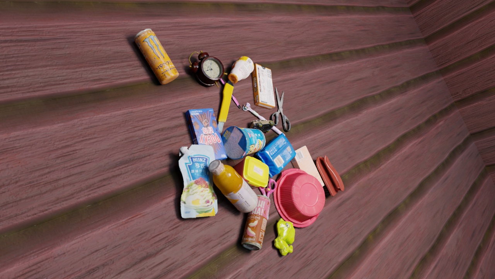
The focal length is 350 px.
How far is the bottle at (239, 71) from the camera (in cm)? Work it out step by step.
Opposite edges: (250, 58), (230, 81)
True size ≈ 10.0 cm
Size in the image = √((250 - 230)² + (81 - 58)²) = 30 px
Depth = focal length × true size / size in the image = 350 × 10.0 / 30 = 116.7 cm
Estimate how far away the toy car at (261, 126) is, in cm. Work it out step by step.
Opposite edges: (248, 125), (273, 125)
True size ≈ 8.3 cm
Size in the image = 273 - 248 = 25 px
Depth = focal length × true size / size in the image = 350 × 8.3 / 25 = 116.2 cm
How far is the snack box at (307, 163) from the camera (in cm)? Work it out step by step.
Opposite edges: (303, 146), (322, 186)
True size ≈ 15.4 cm
Size in the image = √((322 - 303)² + (186 - 146)²) = 44 px
Depth = focal length × true size / size in the image = 350 × 15.4 / 44 = 122.5 cm
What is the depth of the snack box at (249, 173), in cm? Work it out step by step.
Opposite edges: (242, 159), (267, 186)
True size ≈ 10.7 cm
Size in the image = √((267 - 242)² + (186 - 159)²) = 37 px
Depth = focal length × true size / size in the image = 350 × 10.7 / 37 = 101.2 cm
